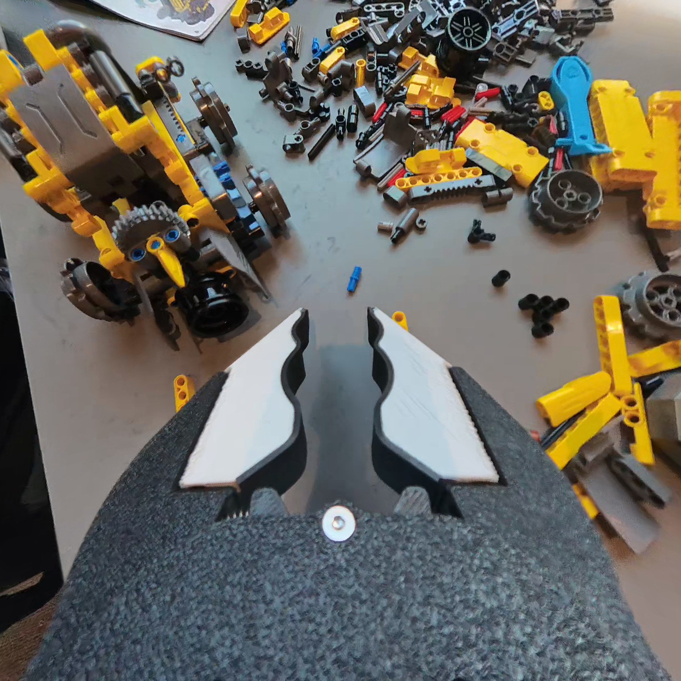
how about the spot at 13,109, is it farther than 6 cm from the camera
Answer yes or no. Yes
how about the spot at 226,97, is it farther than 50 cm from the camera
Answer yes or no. No
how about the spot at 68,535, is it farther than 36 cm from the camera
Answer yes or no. No
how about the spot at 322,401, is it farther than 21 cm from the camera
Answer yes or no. No
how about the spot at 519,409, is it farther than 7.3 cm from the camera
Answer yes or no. Yes
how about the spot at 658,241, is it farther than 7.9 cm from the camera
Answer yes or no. Yes
